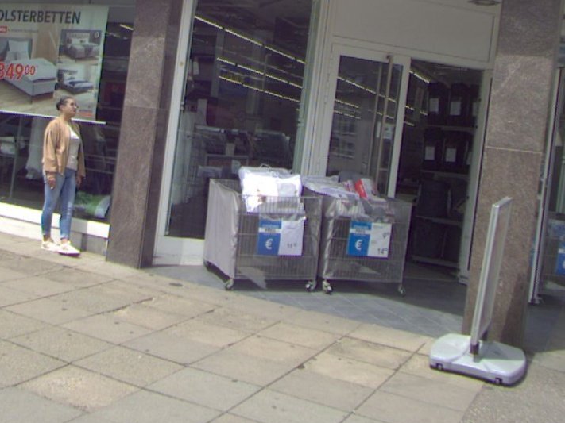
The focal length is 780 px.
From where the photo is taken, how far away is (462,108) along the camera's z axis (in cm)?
965

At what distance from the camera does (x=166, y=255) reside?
297 inches

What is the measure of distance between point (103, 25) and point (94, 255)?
7.42 ft

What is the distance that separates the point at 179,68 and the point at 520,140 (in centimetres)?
312

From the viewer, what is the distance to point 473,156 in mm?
9741

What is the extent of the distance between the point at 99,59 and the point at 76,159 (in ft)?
3.48

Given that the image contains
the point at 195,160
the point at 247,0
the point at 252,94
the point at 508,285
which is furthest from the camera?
the point at 252,94

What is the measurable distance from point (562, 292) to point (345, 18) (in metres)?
3.59

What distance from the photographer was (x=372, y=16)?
319 inches

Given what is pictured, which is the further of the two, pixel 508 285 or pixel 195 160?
pixel 195 160

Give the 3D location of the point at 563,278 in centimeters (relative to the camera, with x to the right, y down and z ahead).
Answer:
(290, 65, 892)

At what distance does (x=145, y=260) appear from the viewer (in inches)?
289

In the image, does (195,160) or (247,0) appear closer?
(195,160)

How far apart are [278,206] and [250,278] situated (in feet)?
2.46

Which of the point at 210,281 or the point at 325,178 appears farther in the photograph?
the point at 325,178

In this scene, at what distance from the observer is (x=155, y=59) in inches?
282

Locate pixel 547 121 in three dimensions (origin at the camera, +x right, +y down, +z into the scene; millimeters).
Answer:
(1873, -643, 5995)

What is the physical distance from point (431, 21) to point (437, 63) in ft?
1.37

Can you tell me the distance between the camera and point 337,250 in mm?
7856

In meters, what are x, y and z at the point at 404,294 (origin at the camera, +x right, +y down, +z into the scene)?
(1.09, 0.72, 7.57)

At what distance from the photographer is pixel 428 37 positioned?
8.40m

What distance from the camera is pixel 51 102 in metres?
8.04

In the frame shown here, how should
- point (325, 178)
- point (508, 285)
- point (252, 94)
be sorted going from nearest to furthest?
point (508, 285) → point (325, 178) → point (252, 94)
